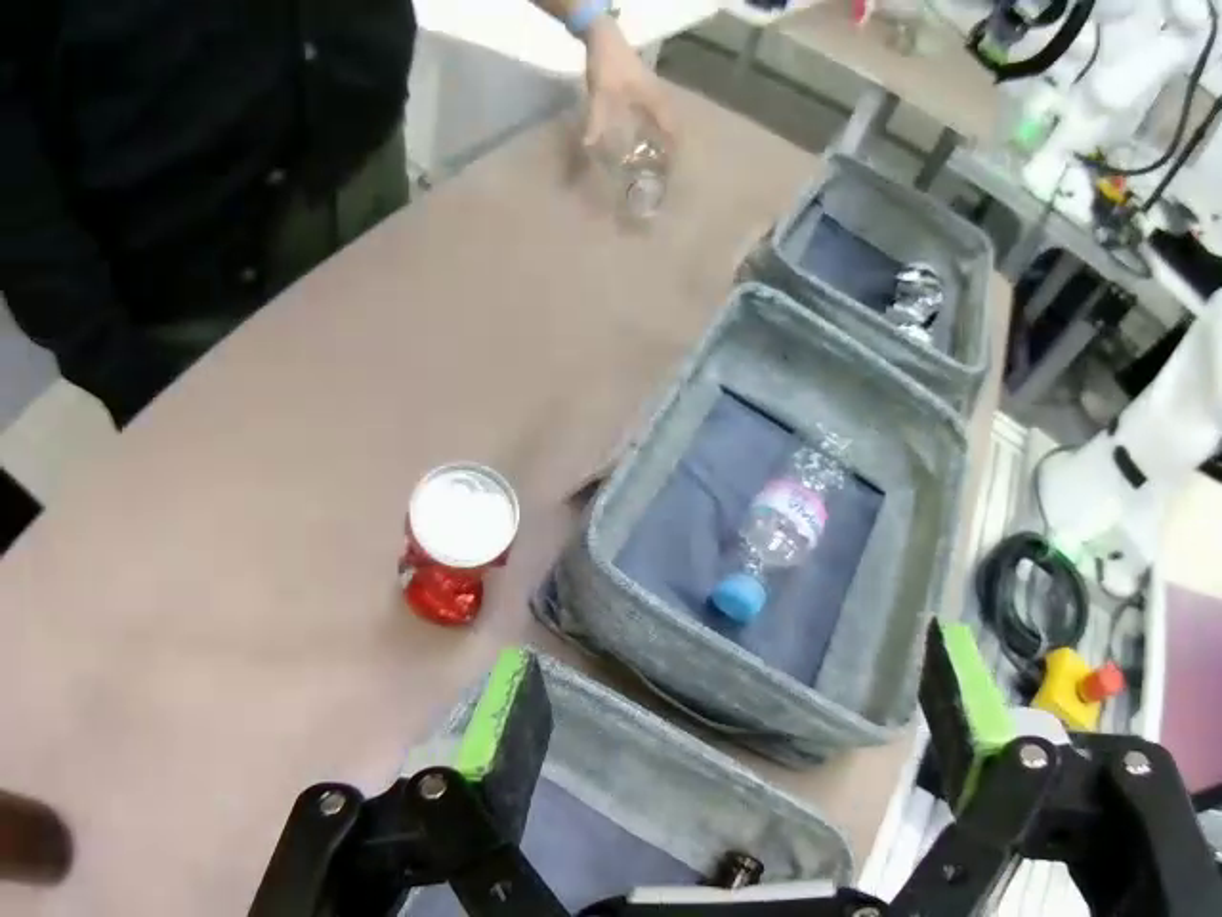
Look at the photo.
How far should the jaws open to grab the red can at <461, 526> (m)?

0.049 meters

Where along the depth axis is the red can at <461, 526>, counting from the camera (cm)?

32.2 centimeters

